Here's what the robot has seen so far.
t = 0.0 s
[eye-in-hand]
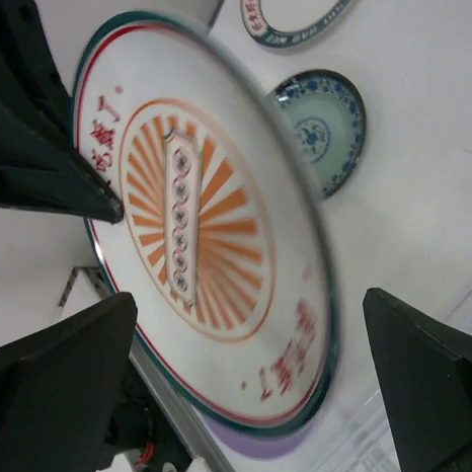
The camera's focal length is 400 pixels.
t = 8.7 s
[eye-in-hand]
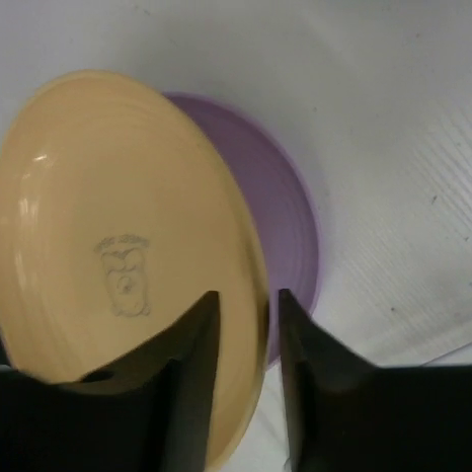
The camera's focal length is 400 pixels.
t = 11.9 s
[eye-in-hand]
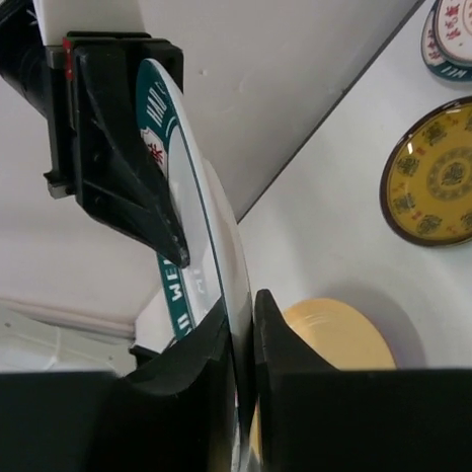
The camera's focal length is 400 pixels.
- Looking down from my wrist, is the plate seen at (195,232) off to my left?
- Yes
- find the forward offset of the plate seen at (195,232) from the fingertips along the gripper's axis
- Roughly 0.061 m
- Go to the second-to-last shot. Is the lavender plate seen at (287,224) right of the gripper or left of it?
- Right
